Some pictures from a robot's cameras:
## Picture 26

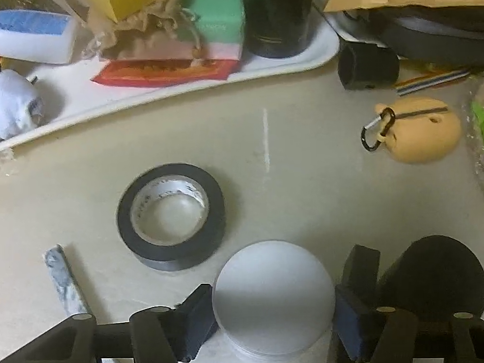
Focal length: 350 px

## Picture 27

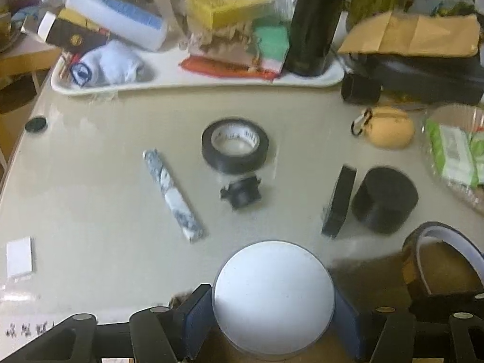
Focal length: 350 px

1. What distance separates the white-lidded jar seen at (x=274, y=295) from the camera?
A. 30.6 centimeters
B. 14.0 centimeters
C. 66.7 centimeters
B.
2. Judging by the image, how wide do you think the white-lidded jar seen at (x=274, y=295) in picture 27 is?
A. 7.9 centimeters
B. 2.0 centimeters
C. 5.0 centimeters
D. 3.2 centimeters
C.
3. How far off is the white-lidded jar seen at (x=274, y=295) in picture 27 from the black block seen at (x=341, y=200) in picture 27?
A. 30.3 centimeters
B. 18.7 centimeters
B.
